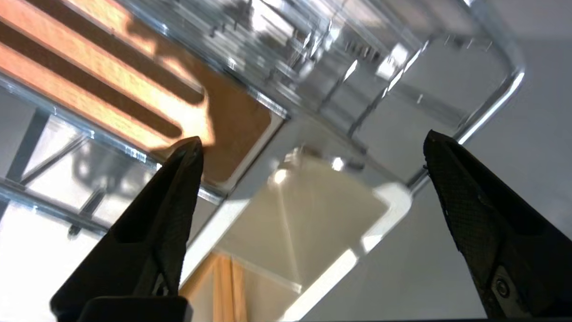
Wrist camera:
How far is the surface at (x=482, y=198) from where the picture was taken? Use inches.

about 3.2 in

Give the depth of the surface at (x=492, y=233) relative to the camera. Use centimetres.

about 7.6 cm

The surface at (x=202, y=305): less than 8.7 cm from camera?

no

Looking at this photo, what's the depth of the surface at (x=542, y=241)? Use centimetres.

about 7.0 cm

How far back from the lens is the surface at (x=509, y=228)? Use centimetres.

about 7.3 cm

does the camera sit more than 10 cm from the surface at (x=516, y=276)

no

